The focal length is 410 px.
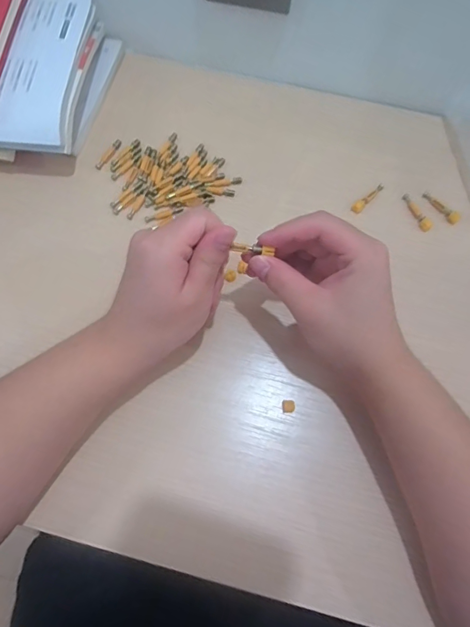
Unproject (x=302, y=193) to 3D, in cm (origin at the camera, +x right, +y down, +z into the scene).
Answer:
(7.0, -12.5, 42.9)

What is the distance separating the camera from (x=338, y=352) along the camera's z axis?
29.2cm

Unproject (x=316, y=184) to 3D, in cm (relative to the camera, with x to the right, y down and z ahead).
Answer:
(8.5, -13.5, 43.3)

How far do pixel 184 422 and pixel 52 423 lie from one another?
0.109 meters

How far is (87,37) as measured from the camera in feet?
1.409

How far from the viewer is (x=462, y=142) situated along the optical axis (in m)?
0.439

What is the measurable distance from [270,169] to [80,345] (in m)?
0.269

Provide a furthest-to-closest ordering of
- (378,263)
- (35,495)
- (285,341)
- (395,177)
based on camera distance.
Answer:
(395,177) → (285,341) → (35,495) → (378,263)

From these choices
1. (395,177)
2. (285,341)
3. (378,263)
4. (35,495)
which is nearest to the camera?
(378,263)

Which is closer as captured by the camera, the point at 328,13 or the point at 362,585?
the point at 362,585

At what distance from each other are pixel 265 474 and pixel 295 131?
1.153 ft

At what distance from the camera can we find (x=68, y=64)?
1.308 feet

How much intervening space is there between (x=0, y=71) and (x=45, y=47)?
49mm

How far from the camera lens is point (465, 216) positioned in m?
0.420

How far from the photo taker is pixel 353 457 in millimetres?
347

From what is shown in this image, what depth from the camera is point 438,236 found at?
0.413 metres

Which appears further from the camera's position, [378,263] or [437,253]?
[437,253]

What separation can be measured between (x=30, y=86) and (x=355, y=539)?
49.4 cm

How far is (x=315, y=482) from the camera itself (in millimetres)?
341

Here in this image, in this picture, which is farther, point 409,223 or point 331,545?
point 409,223

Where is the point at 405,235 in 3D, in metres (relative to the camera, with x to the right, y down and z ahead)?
(0.171, -0.078, 0.414)

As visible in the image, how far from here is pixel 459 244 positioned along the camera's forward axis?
412 millimetres

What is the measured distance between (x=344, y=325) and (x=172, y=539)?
8.49 inches
